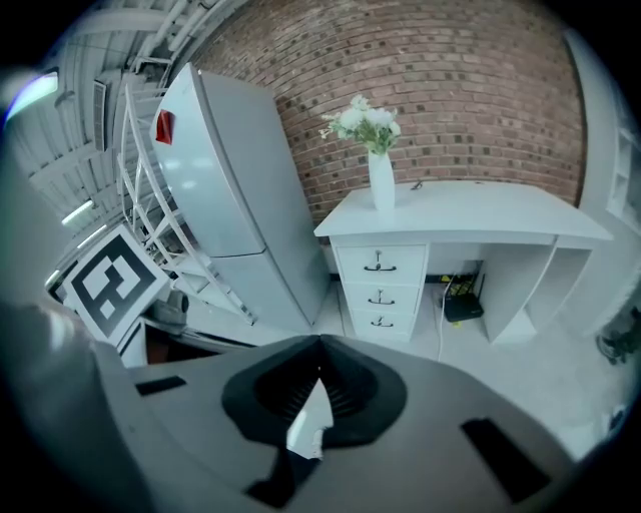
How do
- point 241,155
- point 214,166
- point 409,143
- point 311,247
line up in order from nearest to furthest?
point 214,166
point 241,155
point 409,143
point 311,247

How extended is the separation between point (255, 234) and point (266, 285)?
0.275 metres

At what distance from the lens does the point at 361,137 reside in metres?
0.363

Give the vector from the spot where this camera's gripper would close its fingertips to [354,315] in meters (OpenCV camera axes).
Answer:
(0.173, 0.235, 0.619)

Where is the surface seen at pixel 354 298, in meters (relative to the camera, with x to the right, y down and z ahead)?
(0.146, 0.178, 0.650)

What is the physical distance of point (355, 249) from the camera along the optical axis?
502 mm

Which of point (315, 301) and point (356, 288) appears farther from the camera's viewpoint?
point (315, 301)

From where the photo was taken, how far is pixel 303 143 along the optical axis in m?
0.777

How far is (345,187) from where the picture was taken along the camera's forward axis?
86.7 cm

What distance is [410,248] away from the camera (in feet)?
1.383

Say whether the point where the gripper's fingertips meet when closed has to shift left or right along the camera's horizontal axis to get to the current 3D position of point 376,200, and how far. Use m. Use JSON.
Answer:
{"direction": "right", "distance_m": 0.184}

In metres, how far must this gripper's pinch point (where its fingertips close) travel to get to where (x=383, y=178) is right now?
0.448

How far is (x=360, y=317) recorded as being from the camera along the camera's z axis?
719mm

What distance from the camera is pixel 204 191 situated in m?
0.483

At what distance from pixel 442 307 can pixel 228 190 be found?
4.158 ft

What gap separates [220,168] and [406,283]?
0.756m

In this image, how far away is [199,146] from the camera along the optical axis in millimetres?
370

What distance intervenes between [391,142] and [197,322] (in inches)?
79.01

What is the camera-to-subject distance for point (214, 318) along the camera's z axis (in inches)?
49.37

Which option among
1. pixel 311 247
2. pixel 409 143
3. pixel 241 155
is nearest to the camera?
pixel 241 155

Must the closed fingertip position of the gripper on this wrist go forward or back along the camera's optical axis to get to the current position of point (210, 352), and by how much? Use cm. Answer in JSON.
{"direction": "back", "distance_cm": 2.7}

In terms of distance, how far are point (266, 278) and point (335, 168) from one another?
72.2cm

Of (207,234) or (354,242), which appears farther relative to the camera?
(207,234)

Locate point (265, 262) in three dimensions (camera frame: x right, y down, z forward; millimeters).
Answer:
(-233, 17, 615)

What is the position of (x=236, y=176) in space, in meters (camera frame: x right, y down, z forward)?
(-0.308, -0.297, 0.472)

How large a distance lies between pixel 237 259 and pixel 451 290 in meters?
1.295

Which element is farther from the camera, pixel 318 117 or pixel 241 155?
pixel 318 117
